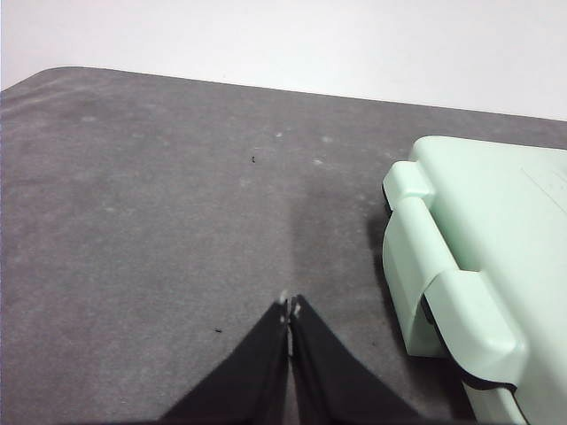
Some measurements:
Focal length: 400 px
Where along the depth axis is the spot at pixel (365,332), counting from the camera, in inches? ~10.5 in
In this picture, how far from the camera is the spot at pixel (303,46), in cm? ~64.5 cm
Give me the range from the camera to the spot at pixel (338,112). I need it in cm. ~62.7 cm
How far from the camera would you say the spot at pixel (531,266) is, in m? ~0.201 m
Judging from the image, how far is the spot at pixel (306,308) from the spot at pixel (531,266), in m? ~0.148 m
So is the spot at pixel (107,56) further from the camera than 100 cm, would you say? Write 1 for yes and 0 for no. 0
